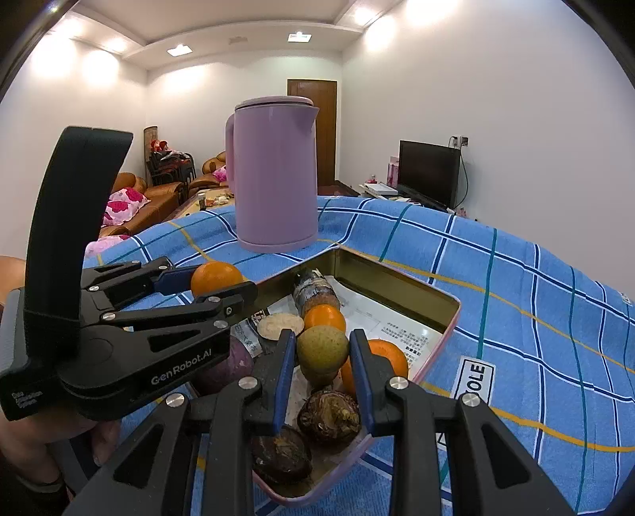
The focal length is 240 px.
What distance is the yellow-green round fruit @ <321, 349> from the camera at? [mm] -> 111 mm
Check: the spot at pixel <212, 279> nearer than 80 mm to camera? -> no
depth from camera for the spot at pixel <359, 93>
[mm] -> 2822 mm
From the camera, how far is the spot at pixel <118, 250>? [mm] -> 303 mm
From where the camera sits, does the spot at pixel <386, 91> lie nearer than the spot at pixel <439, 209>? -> no
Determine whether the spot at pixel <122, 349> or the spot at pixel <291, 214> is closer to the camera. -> the spot at pixel <122, 349>
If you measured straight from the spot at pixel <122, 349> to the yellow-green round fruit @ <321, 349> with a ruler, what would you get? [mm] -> 88 mm
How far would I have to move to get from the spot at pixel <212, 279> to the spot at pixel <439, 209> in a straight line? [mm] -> 1759 mm
